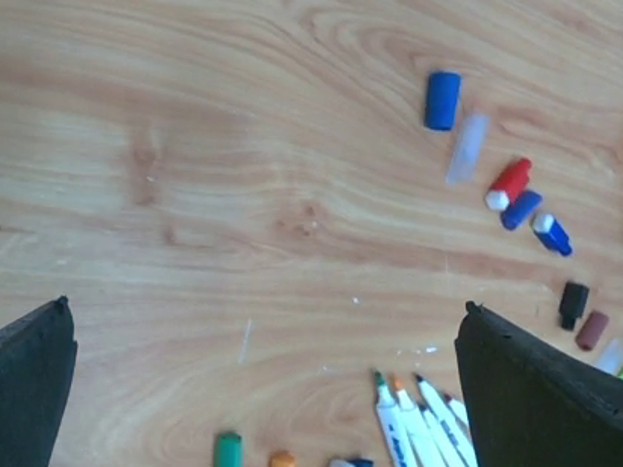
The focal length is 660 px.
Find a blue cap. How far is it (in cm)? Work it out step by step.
Pixel: (446, 80)
Opposite edges: (438, 129), (446, 72)
Size in the image = √((446 − 438)² + (129 − 72)²) = 58 px
Physical size ≈ 3.2 cm
Depth = focal length × physical size ÷ size in the image = 660 × 3.2 ÷ 58 = 36.4 cm
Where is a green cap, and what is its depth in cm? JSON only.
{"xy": [227, 457], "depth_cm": 31.0}
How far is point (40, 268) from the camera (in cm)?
26.1
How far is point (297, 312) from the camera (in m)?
0.334
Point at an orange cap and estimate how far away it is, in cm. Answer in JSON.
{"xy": [282, 461], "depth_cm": 32.8}
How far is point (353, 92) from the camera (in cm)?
34.2
